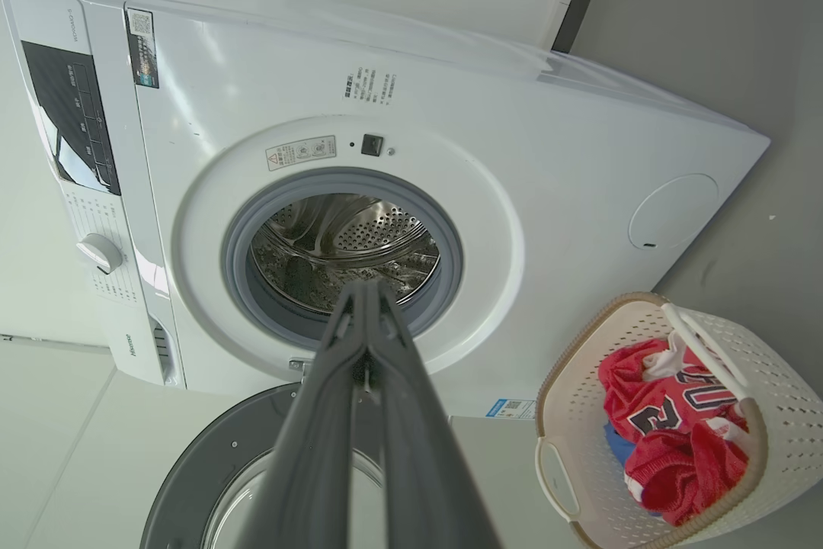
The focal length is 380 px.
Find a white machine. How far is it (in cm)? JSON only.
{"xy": [301, 146], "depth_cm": 42.5}
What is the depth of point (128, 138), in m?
0.409
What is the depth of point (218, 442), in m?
0.578
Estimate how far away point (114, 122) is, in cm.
39.8
